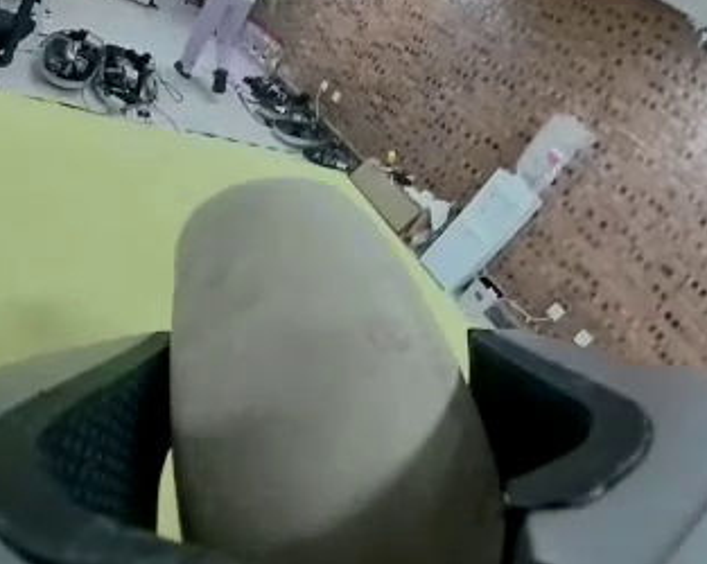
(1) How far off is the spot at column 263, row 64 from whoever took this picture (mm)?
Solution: It's roughly 3402 mm from the lens.
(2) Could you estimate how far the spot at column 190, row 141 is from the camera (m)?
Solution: It's about 0.342 m away.
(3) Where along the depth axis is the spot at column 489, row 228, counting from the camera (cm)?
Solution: Close to 209.1 cm.
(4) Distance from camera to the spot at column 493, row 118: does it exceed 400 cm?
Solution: No
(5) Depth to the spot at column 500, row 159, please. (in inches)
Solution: The depth is 88.8 in.
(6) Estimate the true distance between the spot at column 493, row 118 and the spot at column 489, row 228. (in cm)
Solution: It's about 87.5 cm.
